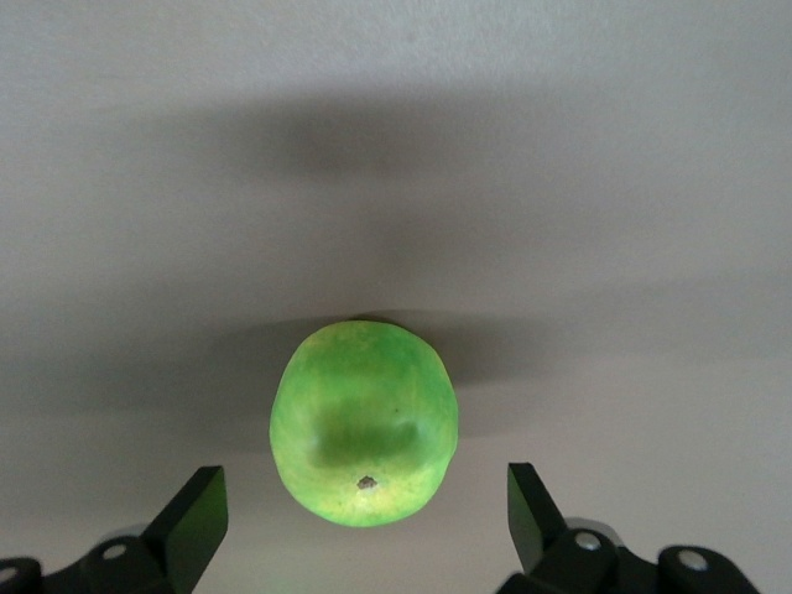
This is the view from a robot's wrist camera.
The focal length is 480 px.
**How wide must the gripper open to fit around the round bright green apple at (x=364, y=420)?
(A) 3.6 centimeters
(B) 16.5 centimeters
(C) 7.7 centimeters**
C

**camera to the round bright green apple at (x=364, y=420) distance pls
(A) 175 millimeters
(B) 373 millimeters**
A

